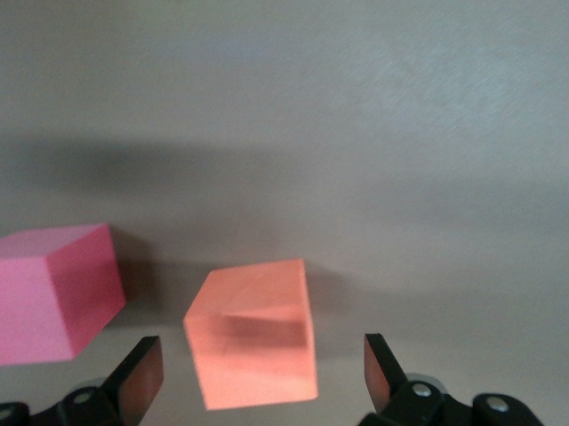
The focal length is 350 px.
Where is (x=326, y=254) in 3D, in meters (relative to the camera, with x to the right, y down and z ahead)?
(0.026, 0.026, 0.227)

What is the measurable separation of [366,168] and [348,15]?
86 millimetres

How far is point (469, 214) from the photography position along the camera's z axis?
216 mm

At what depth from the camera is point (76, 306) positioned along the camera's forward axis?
192 mm

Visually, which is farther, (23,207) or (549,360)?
(549,360)

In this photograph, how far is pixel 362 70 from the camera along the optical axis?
196mm

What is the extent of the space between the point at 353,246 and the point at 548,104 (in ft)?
0.460

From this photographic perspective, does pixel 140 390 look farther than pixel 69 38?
No

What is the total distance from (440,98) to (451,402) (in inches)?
6.36

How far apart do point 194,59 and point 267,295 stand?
140 mm

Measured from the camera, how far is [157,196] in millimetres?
219

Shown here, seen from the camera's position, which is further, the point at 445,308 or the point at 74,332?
the point at 445,308

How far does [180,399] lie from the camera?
0.860 ft

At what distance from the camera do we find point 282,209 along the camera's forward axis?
219 mm

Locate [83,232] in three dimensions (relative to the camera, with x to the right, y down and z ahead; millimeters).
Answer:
(-122, 11, 205)

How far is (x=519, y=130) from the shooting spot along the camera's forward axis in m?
0.202

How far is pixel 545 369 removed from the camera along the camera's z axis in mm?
246

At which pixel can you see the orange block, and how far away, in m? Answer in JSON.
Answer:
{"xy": [253, 341], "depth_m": 0.170}
